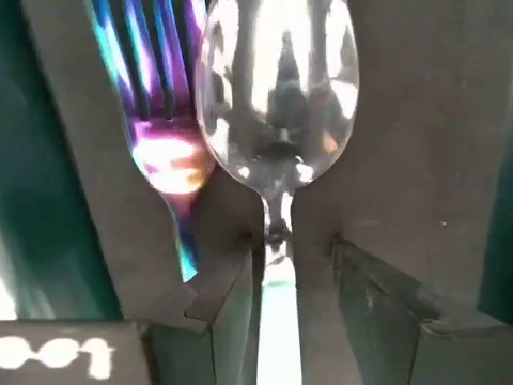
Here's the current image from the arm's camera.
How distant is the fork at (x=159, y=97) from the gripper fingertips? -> My estimate: 61 mm.
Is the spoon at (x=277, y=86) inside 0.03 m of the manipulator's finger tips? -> No
